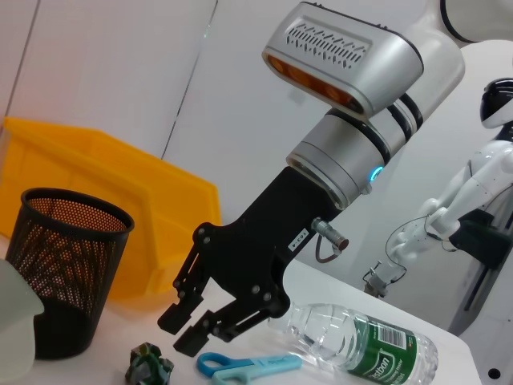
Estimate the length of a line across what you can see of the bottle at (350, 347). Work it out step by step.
True size ≈ 6.0 cm
Edge pixels: (343, 370), (363, 314)
Apparent size = √((363 − 343)² + (370 − 314)²) = 59 px
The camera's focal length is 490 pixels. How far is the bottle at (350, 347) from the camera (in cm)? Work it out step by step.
Distance = focal length × true size ÷ apparent size = 490 × 6.0 ÷ 59 = 49.8 cm
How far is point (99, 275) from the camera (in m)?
0.359
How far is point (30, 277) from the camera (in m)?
0.341
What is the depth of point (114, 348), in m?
0.400
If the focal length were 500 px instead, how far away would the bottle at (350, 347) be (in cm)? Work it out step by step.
Distance = focal length × true size ÷ apparent size = 500 × 6.0 ÷ 59 = 50.8 cm
